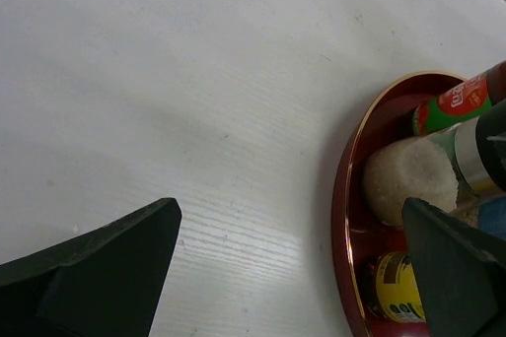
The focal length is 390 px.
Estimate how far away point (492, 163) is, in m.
0.197
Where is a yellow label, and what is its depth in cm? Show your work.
Pixel: (397, 291)
Edges: (387, 254), (405, 322)
Size in the image = sqrt((405 - 387)^2 + (322 - 254)^2) = 70 px
Physical size ≈ 4.1 cm
Depth = focal length * physical size / size in the image = 390 * 4.1 / 70 = 22.8 cm
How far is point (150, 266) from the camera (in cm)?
12.3
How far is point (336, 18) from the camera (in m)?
0.324
